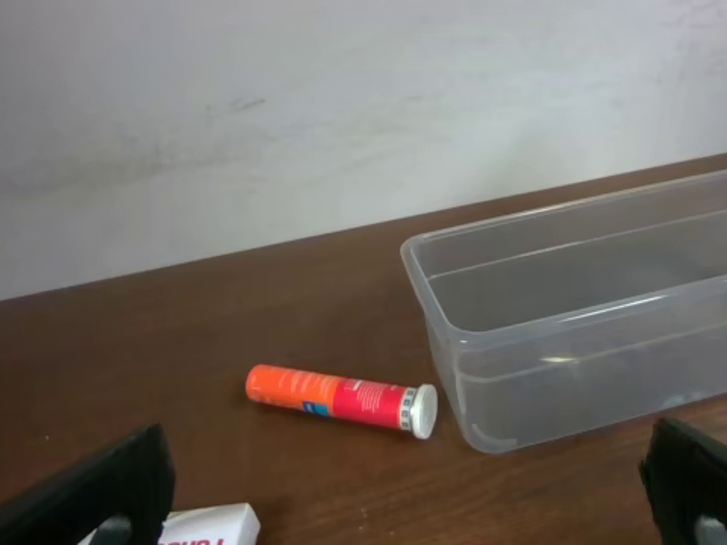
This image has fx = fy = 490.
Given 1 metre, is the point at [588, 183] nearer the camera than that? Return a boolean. true
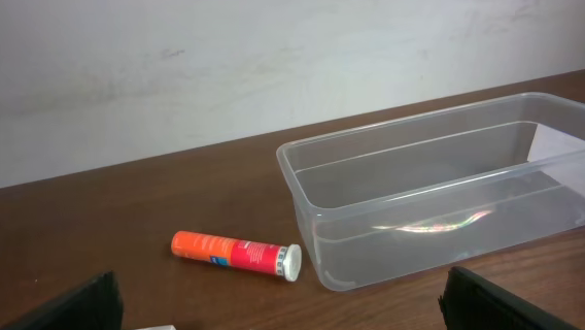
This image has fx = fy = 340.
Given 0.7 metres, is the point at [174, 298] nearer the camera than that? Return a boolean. true
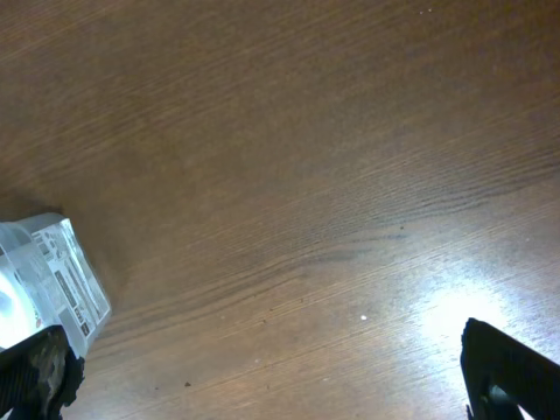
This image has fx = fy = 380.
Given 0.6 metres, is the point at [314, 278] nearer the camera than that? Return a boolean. true
